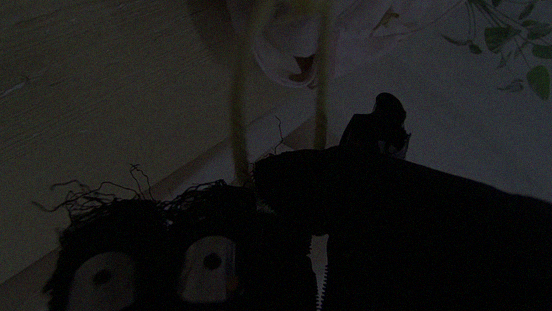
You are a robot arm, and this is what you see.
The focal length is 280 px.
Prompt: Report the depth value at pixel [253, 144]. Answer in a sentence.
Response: Along the camera's viewing axis, pixel [253, 144] is 0.521 m out.

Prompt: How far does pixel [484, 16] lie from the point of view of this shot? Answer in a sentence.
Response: Relative to the camera, pixel [484, 16] sits at a depth of 0.827 m.

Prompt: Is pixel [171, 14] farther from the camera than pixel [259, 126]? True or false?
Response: False.

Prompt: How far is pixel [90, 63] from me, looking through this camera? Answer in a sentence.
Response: The camera is separated from pixel [90, 63] by 0.186 m.

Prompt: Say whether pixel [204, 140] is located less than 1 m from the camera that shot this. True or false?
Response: True.

